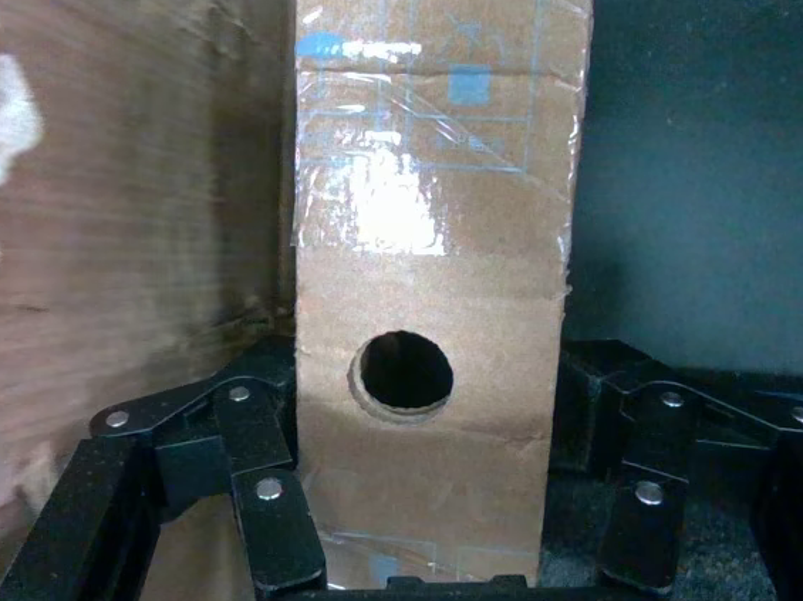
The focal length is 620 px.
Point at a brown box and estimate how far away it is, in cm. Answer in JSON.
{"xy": [444, 36], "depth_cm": 11.4}
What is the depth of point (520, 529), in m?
0.131
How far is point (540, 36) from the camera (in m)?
0.112
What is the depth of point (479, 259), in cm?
12.1
